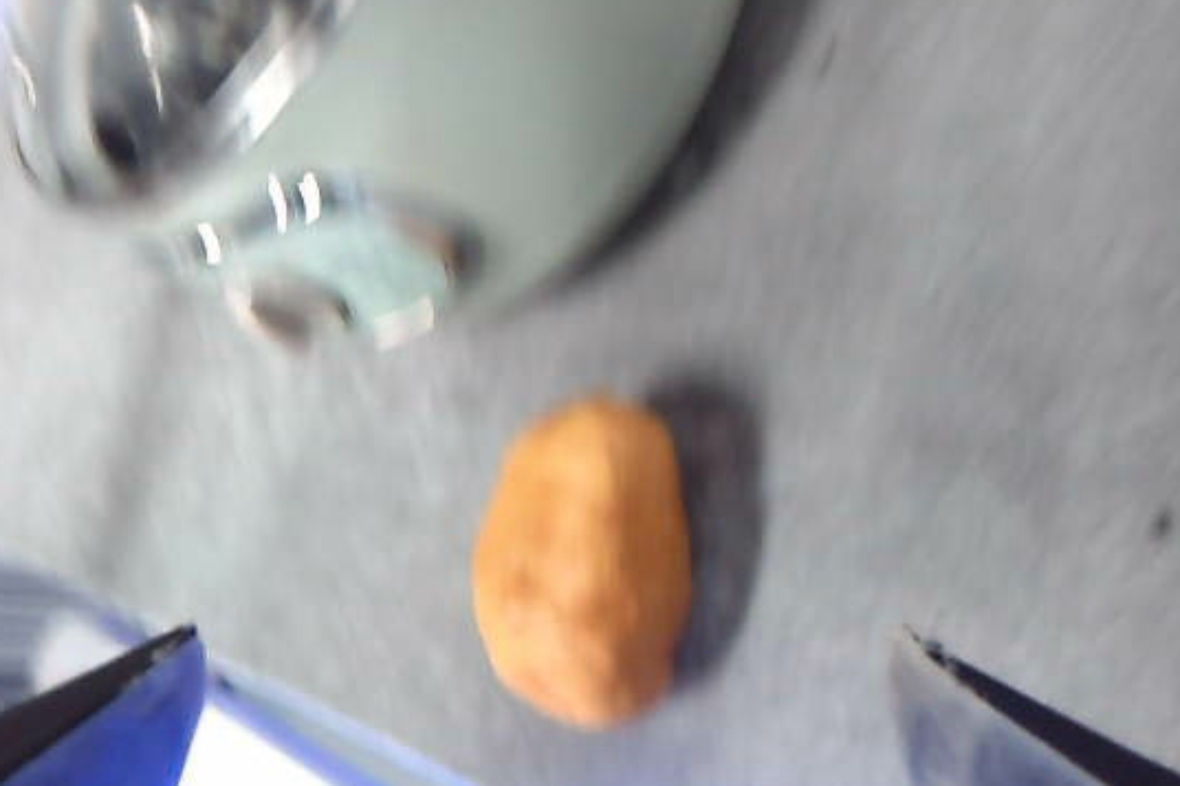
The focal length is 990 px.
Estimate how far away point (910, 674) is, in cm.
9.9
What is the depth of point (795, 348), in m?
0.292
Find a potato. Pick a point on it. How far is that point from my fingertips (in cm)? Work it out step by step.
Where the fingertips would meet: pixel (566, 652), depth ≈ 13.4 cm
Potato: pixel (582, 562), depth ≈ 26.7 cm
Ahead = object depth - fingertip depth = 26.7 - 13.4 = 13.3 cm
Right of the fingertips ≈ 0.4 cm
Down from the fingertips ≈ 0.1 cm
Straight-line distance = √(ahead² + right² + down²) = √(13.3² + 0.4² + 0.1²) = 13.3 cm
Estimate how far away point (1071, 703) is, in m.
0.230
